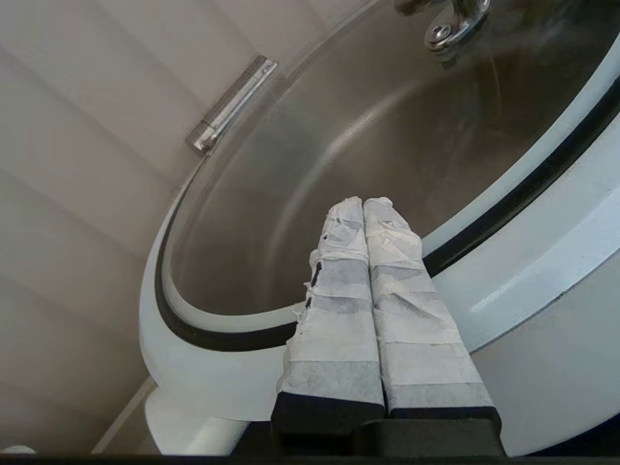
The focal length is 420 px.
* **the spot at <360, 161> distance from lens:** 37.2 cm
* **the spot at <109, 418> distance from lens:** 43.3 cm
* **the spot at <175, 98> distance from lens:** 40.8 cm
